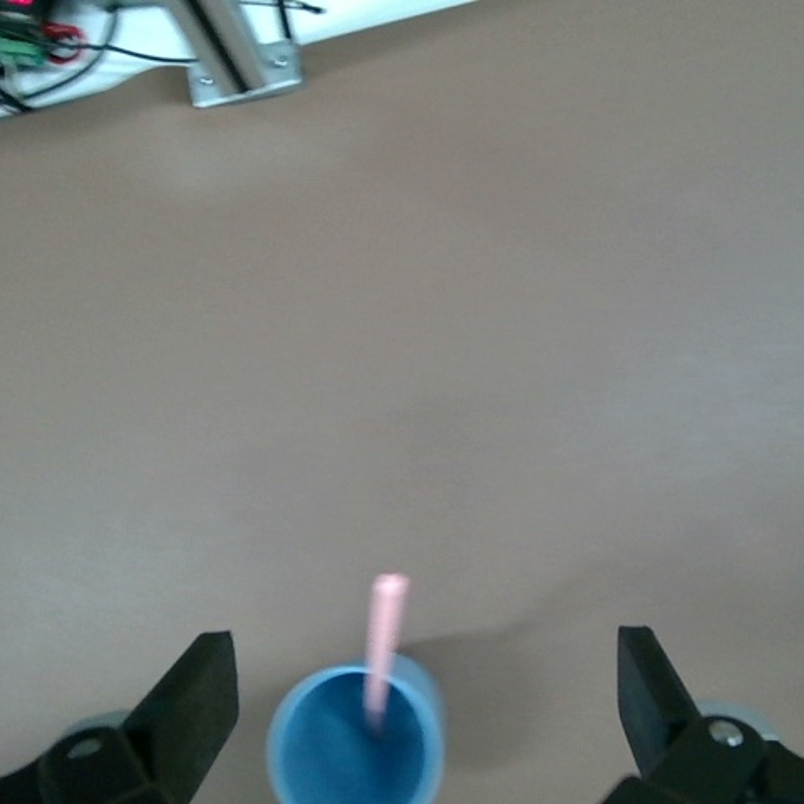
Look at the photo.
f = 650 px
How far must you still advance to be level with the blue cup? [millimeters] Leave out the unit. 173
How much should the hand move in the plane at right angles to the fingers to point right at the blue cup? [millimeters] 67 to the left / 155 down
